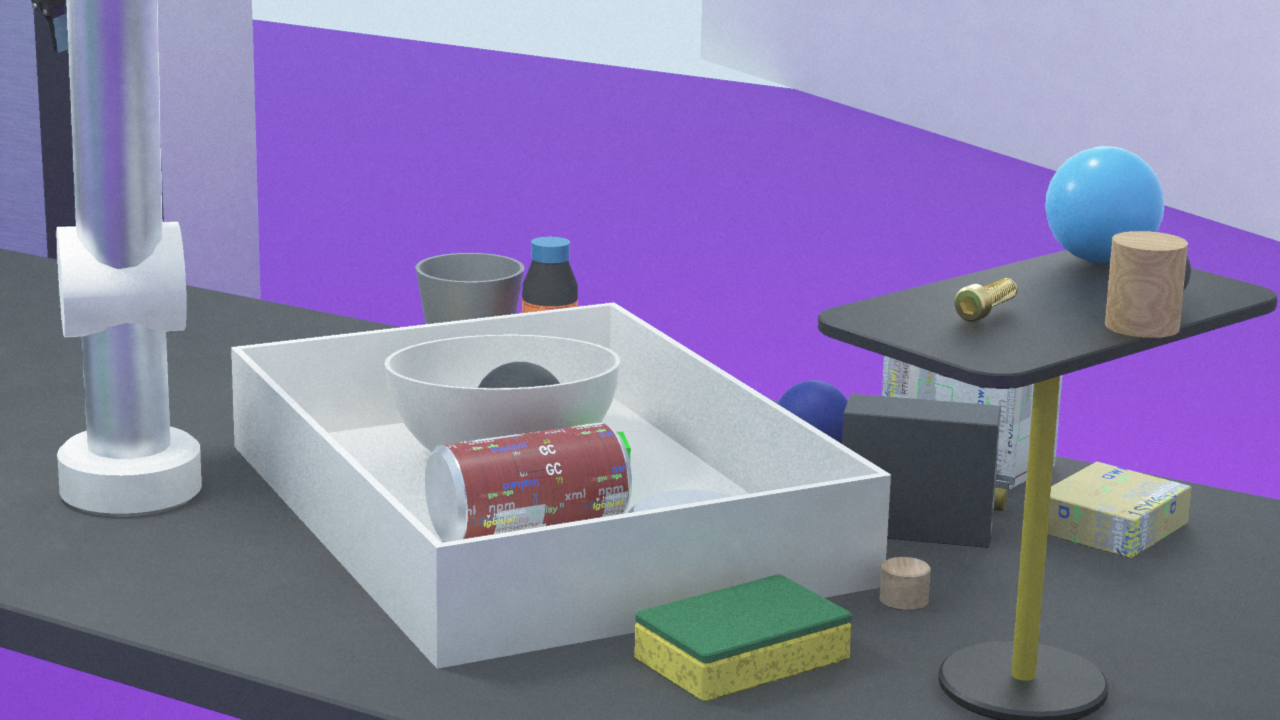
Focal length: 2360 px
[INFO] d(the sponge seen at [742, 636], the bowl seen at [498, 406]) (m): 0.31
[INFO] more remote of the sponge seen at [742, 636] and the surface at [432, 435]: surface at [432, 435]
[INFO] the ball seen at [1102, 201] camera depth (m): 1.32
